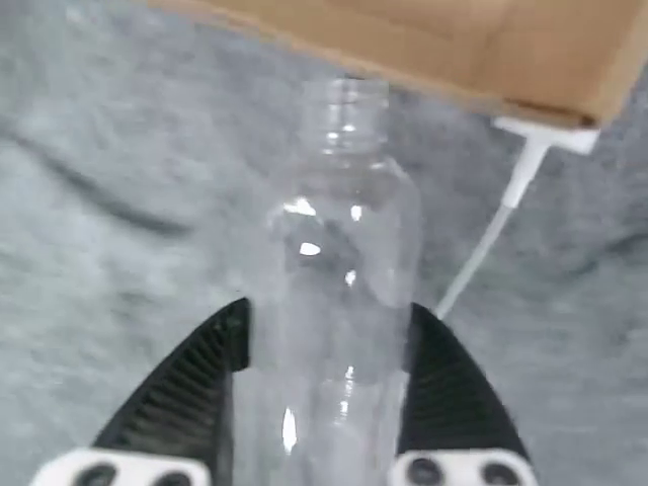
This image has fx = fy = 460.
Question: Give me the depth of the surface at (240, 187). Measure in centimetres. Digits only.
Answer: 12.8

Question: From the bottle at (339, 254), how far is the surface at (82, 120)? Measure in centimetres. Digits only.
Answer: 7.8

Question: How far off is the surface at (468, 244) from whoever took this picture? Measure in centimetres. Digits only.
Answer: 13.2

Question: Give me the range from the camera to the bottle at (339, 254). Measure in centimetres. Digits only.
Answer: 12.3

